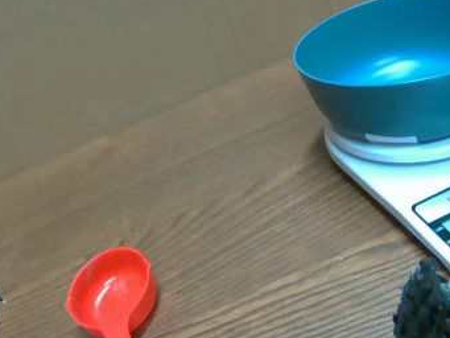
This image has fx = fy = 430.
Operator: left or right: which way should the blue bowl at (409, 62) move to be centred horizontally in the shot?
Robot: Left
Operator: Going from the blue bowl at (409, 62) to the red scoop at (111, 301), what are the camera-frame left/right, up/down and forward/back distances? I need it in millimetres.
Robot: Left by 257 mm, down by 192 mm and back by 69 mm
